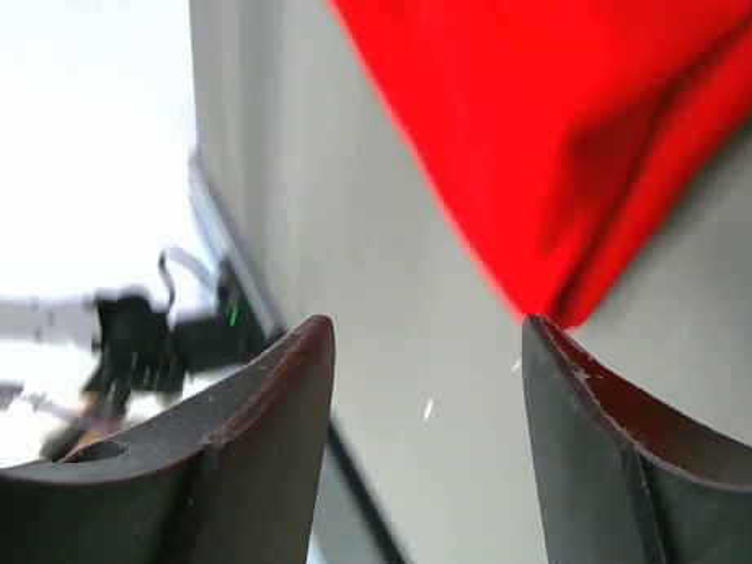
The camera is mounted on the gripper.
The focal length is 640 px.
Question: What's the along-axis gap between the gripper tips and the red cloth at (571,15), in cm? Use a full sentence.
Answer: In the pointing direction, the distance still to close between the jaws and the red cloth is 6.0 centimeters.

Question: Should the jaws be shifted right to match up with the red cloth? True or false?
Answer: true

